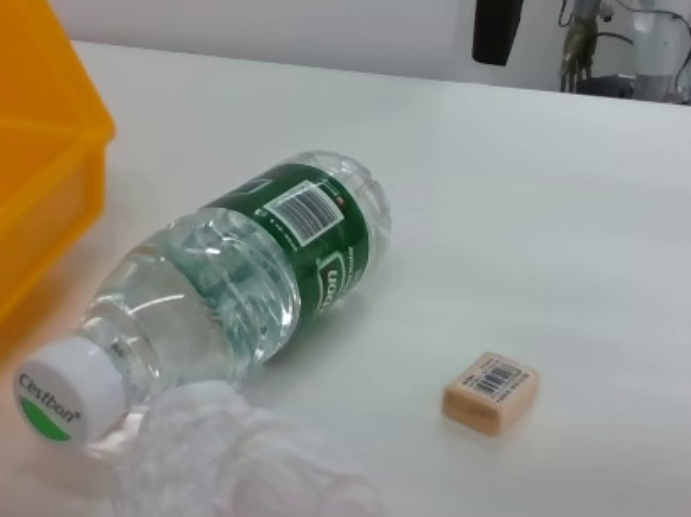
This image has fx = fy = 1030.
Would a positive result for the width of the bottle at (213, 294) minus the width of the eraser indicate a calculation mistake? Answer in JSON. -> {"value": "no"}
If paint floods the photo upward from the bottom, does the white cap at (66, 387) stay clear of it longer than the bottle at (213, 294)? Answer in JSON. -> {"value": "no"}
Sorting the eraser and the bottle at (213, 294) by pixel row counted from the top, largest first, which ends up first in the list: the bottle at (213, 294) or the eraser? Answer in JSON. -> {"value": "the eraser"}
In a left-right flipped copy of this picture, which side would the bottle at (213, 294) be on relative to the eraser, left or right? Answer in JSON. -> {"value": "right"}
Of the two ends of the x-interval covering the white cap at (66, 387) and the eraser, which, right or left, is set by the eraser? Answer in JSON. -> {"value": "right"}
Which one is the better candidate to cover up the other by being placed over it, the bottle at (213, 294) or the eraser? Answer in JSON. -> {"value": "the bottle"}
